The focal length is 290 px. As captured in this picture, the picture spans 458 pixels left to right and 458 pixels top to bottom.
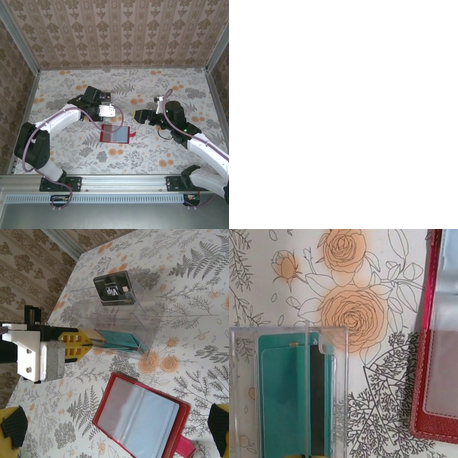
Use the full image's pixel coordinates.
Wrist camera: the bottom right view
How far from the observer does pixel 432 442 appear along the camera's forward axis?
170 mm

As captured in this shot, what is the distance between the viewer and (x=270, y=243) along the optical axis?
0.627 feet

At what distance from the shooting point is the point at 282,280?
0.190 metres

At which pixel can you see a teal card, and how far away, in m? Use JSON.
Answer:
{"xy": [283, 401], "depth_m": 0.135}

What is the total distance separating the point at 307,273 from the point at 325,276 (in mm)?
12

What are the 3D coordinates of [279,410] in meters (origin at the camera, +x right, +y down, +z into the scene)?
(-0.030, 0.031, 0.135)

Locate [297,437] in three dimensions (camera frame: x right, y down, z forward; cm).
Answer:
(-2.2, 4.5, 13.6)

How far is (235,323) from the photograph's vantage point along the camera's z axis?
0.668 feet

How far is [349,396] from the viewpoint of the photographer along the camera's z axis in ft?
0.598

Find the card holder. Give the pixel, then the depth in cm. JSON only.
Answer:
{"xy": [423, 372], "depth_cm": 16.0}

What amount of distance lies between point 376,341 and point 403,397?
0.036 metres

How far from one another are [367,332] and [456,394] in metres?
0.057

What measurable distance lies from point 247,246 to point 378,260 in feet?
0.295

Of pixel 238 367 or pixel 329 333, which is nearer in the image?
pixel 329 333

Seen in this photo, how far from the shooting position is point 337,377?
18.3 centimetres

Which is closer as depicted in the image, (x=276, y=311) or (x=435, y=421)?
(x=435, y=421)

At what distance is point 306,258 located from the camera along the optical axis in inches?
7.27

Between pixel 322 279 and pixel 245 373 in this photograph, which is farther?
pixel 245 373

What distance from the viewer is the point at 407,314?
0.557 ft
